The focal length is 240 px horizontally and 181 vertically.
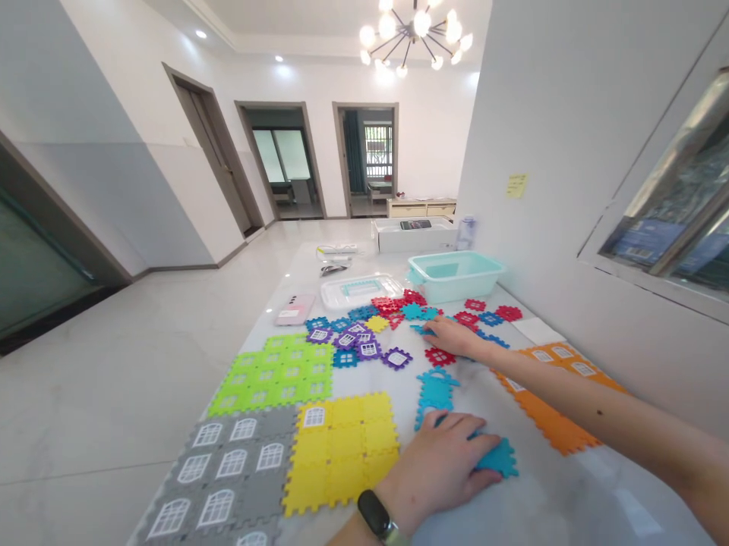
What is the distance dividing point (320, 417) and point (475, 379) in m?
0.277

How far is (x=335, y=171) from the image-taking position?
12.590ft

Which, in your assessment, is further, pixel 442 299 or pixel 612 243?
pixel 442 299

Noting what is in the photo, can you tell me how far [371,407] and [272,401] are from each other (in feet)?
0.566

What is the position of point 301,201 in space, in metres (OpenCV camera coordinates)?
(-1.828, -2.870, 7.371)

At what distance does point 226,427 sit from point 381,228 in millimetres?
984

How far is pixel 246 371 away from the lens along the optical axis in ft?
1.619

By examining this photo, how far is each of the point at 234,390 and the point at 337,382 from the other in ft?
0.604

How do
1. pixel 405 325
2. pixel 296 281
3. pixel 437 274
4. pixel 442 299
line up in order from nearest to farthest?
pixel 405 325
pixel 442 299
pixel 437 274
pixel 296 281

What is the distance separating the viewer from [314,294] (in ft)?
2.388

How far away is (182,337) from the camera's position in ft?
6.520

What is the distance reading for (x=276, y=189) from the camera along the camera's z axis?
19.624 ft

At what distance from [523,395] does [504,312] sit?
10.63 inches

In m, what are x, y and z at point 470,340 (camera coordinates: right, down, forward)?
(0.191, 0.157, 0.399)

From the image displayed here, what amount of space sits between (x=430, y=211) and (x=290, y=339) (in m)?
3.875

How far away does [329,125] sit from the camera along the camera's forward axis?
3289 millimetres

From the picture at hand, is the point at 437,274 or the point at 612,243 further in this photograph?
the point at 437,274

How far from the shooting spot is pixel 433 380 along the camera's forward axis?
16.43 inches

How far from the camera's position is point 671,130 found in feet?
0.884

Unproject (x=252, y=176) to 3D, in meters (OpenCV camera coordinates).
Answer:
(-1.573, -1.827, 3.559)

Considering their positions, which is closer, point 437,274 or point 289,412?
point 289,412

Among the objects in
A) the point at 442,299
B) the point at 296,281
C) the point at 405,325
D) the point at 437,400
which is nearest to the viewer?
the point at 437,400

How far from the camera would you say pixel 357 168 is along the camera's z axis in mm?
6952
